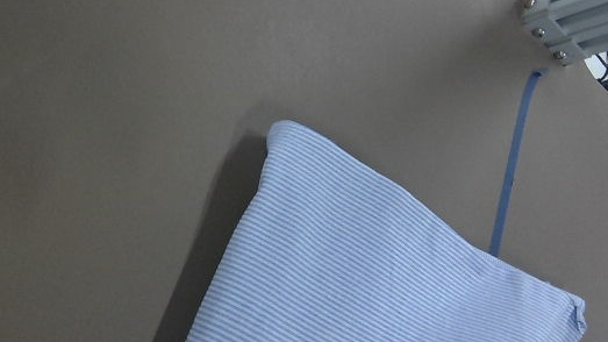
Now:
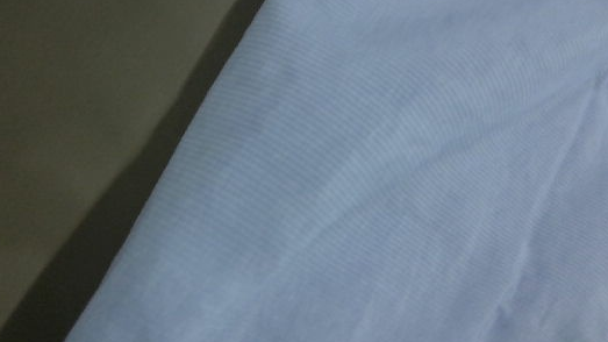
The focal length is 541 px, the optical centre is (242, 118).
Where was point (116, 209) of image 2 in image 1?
out of view
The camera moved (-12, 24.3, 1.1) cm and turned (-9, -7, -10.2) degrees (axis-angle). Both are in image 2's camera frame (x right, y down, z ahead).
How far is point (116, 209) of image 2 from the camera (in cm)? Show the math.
Same point in image 1: out of view, so can't triangulate
Estimated depth ≈ 18.8 cm
